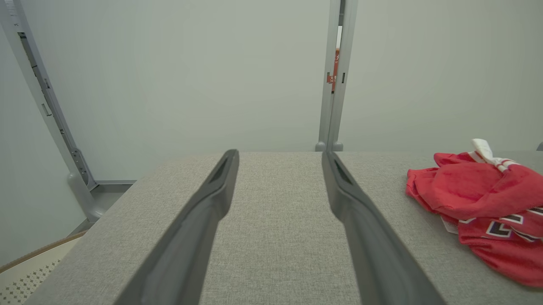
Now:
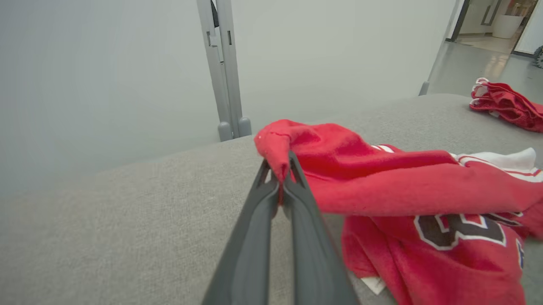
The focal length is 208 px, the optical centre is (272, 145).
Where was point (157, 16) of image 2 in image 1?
[296, 58]
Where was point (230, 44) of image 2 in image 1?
[342, 82]
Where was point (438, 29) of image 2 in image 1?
out of view
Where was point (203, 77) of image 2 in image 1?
[315, 103]
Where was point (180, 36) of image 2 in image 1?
[307, 72]
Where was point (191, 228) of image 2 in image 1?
[319, 189]
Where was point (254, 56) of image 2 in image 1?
[359, 93]
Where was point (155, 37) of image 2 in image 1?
[290, 71]
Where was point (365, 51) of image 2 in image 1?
[472, 100]
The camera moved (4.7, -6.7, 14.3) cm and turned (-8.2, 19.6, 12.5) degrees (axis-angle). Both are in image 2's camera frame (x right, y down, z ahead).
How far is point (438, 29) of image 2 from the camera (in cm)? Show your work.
Same point in image 1: out of view, so can't triangulate
Estimated depth ≈ 85.2 cm
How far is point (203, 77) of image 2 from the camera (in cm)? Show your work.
Same point in image 1: (315, 103)
Lens distortion: small
With the camera's turn undone = (315, 103) rotated by (8.2, -19.6, -12.5) degrees = (230, 70)
Parallax in x = 230 − 203 = 27 px
Pixels from centre = 230 − 272 = -42 px
Depth = (focal length × move right − pixels from centre × move ahead) / parallax = (208 × 4.7 − (-42) × 14.3) / 27 = (977.6 − (-600.6)) / 27 = 1578.2 / 27 = 58.5 cm
